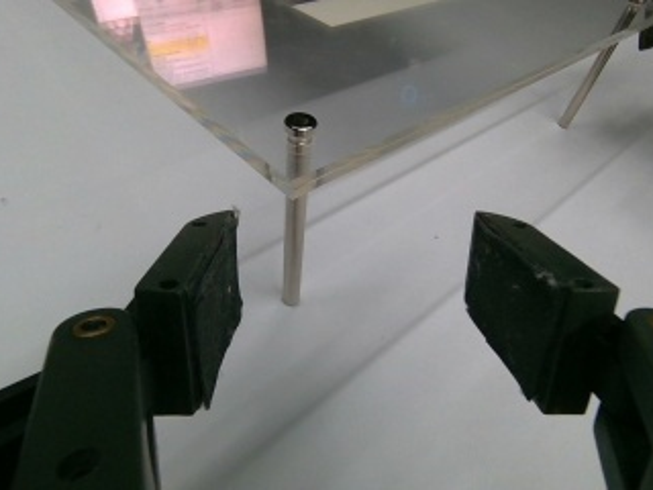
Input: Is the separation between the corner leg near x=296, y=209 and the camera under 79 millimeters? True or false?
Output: false
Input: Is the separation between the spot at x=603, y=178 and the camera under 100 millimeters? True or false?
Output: false
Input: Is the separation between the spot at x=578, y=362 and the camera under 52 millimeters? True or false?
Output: false
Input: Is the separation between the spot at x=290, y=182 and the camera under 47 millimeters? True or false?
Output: false
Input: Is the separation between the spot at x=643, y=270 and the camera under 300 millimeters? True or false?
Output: true
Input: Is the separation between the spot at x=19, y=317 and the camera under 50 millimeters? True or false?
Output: false
